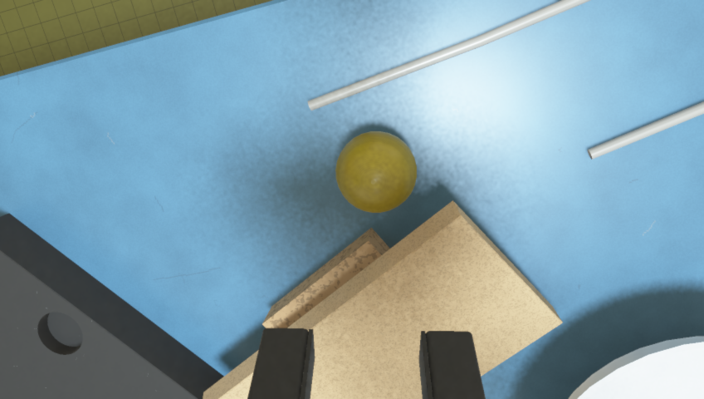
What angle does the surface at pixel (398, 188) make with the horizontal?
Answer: 38 degrees
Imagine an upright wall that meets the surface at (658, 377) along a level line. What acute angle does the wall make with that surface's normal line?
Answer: 4 degrees
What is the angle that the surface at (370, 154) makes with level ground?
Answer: 38 degrees
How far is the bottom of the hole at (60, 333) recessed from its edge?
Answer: 0.9 cm
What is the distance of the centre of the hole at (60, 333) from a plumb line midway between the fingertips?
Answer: 20.2 cm
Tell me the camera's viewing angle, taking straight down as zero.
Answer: 17 degrees
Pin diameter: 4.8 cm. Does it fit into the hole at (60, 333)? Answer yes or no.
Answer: no
